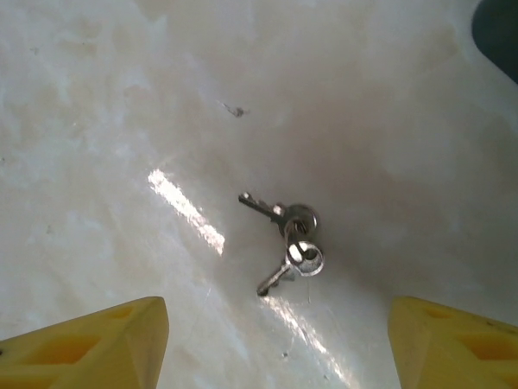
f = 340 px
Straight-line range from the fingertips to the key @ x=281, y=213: 4.0 cm.
